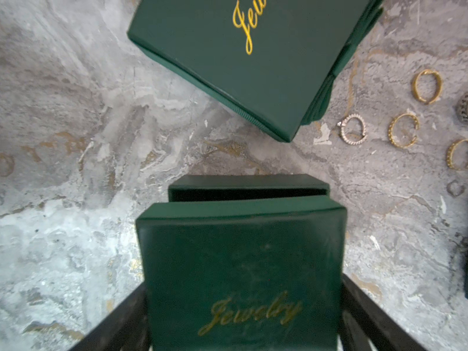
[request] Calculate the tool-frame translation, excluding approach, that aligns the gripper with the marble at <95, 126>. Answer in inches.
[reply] left by 3.7 inches, then up by 2.3 inches
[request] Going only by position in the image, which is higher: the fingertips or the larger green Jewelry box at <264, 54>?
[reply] the larger green Jewelry box at <264, 54>
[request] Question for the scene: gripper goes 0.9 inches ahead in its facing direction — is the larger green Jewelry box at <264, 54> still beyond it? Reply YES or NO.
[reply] YES
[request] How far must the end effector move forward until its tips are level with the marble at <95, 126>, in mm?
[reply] about 56 millimeters
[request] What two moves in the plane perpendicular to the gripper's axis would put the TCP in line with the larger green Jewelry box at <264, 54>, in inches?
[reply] right by 0.2 inches, then up by 3.7 inches
